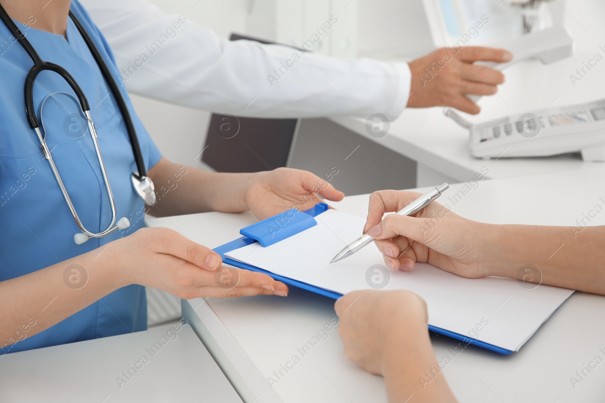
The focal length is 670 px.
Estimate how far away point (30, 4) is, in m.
0.681
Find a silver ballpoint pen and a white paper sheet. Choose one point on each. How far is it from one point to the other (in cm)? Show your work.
Silver ballpoint pen: at (401, 212), depth ≈ 61.6 cm
White paper sheet: at (424, 280), depth ≈ 58.0 cm
Gap in the image plane ≈ 6.0 cm
Depth gap = 61.6 - 58.0 = 3.6 cm
Total distance = √(gap in the image plane² + depth gap²) = √(6.0² + 3.6²) = 7.0 cm
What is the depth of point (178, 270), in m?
0.558
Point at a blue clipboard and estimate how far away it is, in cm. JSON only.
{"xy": [293, 227], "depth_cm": 64.7}
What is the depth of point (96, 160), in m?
0.694
